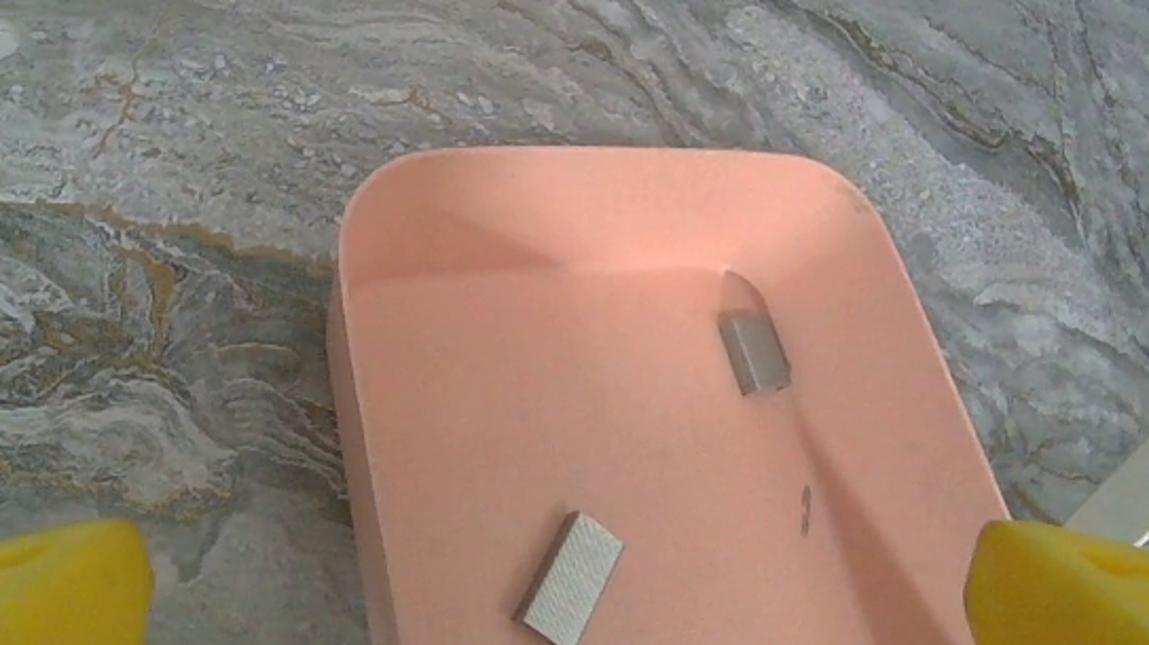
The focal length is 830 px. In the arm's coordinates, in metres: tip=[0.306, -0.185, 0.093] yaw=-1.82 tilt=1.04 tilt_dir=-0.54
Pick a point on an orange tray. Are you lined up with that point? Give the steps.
Orange tray: at (532, 373)
Where the gripper would land if lowered vertically: (385, 630)
Gap right in the image ≈ 0.028 m
Gap up in the image ≈ 0.056 m
Image right, in the arm's axes = (cos(yaw), sin(yaw)) = (cos(-1.82), sin(-1.82)) = (-0.247, -0.969)
Image up, in the arm's axes = (-sin(yaw), cos(yaw)) = (0.969, -0.247)
Move = gap right × image right + gap up × image up = 0.028 × (-0.247, -0.969) + 0.056 × (0.969, -0.247) = (0.047, -0.041) m
Target = tip + move = (0.306, -0.185) + (0.047, -0.041) = (0.353, -0.226) m
Length of the move = √(0.047² + (-0.041)²) = 0.062 m
Lined up (within 0.02 m)? 0.062 ≥ 0.02, so no
